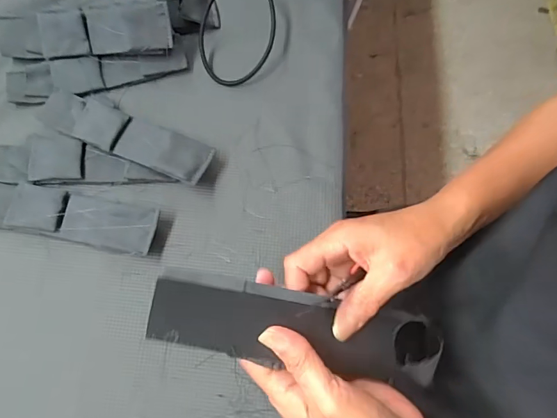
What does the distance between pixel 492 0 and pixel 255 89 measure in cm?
168.1

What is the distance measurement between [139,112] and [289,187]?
0.595ft

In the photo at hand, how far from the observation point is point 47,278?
18.79 inches

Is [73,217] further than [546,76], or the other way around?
[546,76]

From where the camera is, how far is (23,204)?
1.285 feet

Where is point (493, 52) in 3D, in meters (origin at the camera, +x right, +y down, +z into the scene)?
(0.816, -0.593, 1.605)

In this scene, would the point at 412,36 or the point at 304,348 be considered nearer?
the point at 304,348

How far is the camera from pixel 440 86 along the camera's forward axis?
1540 mm

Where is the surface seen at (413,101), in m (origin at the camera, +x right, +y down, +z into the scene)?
(0.484, -0.386, 1.502)

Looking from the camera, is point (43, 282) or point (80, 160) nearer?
point (80, 160)

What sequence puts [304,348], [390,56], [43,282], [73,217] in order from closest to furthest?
[304,348]
[73,217]
[43,282]
[390,56]

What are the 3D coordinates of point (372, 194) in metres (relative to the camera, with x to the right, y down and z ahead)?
(0.302, -0.048, 1.347)

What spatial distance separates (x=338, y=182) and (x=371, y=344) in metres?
0.193

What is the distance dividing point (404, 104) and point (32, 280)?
134.6cm

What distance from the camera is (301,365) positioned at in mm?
234

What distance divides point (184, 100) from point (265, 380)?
319 millimetres

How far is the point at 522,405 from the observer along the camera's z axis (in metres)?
0.226

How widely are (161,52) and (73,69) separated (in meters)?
0.104

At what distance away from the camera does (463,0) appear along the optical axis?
5.479 ft

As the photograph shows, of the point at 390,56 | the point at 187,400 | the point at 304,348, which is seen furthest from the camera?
the point at 390,56

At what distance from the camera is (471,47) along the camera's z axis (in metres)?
1.597

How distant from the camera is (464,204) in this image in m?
0.286

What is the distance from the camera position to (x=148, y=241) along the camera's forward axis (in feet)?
1.258
